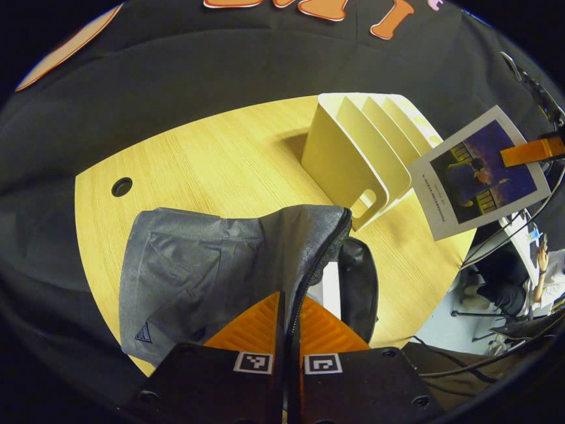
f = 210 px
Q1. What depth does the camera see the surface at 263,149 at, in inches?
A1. 19.1 inches

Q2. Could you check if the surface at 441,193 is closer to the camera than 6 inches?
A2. no

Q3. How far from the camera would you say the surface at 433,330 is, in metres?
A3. 0.938 metres

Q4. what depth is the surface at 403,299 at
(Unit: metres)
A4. 0.338 metres

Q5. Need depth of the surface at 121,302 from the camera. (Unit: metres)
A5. 0.235 metres

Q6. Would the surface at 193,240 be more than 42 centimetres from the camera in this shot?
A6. no

